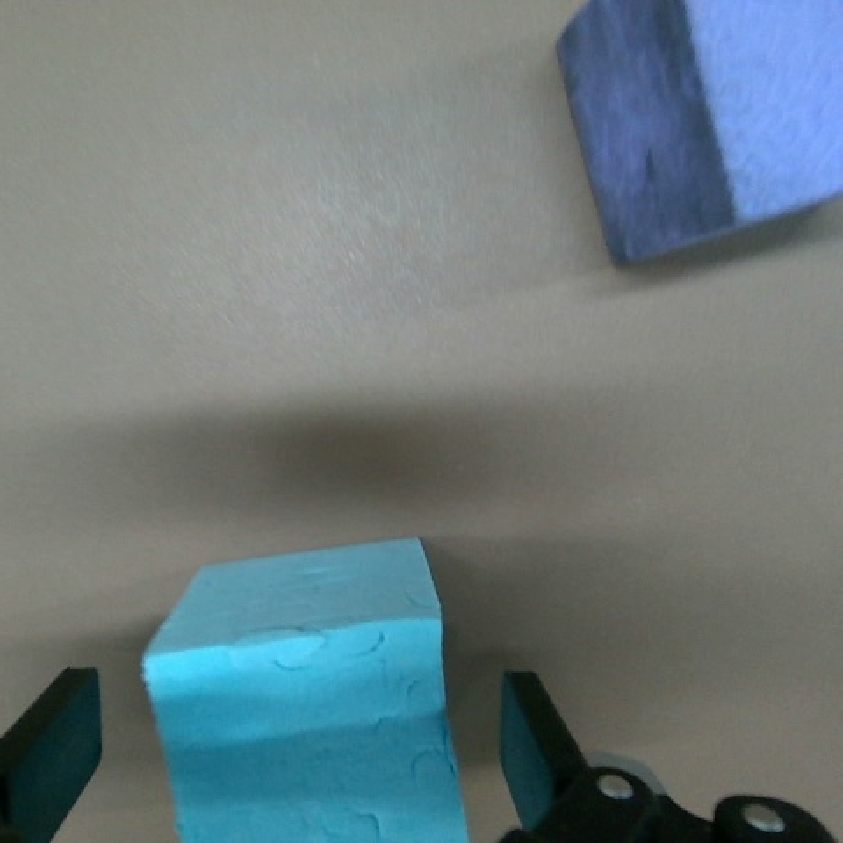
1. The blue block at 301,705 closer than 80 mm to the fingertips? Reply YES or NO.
YES
